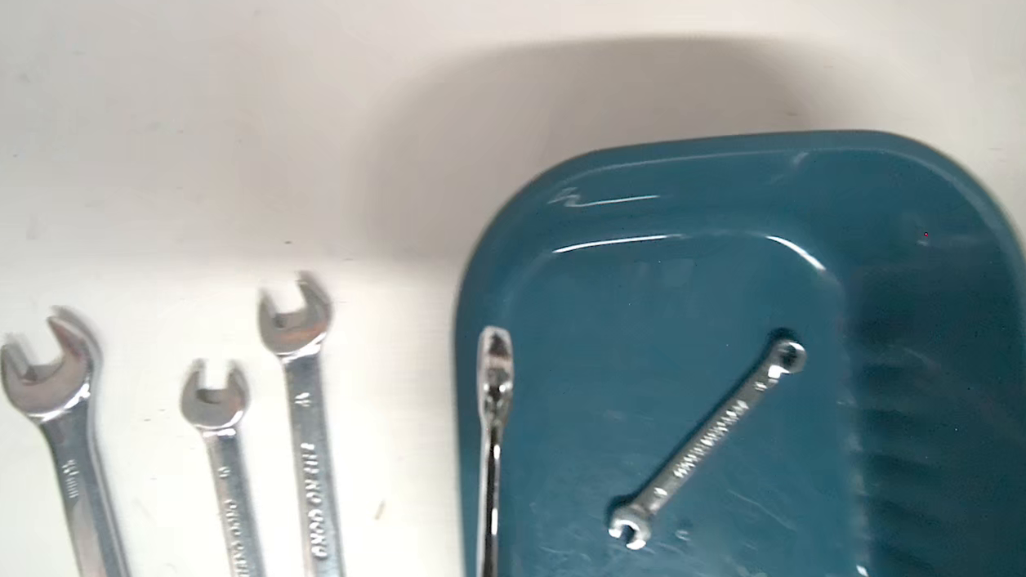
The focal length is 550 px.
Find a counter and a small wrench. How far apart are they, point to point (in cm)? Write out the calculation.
Counter: at (52, 76), depth ≈ 20.9 cm
Small wrench: at (701, 445), depth ≈ 20.9 cm
Offset across the image ≈ 28.0 cm
Depth offset = 20.9 - 20.9 = 0.0 cm
Straight-line distance = √(offset across the image² + depth offset²) = √(28.0² + 0.0²) = 28.0 cm
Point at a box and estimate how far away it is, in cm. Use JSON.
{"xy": [944, 501], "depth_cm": 18.5}
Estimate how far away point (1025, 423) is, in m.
0.159
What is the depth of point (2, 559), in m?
0.202
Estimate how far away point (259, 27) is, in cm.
21.3
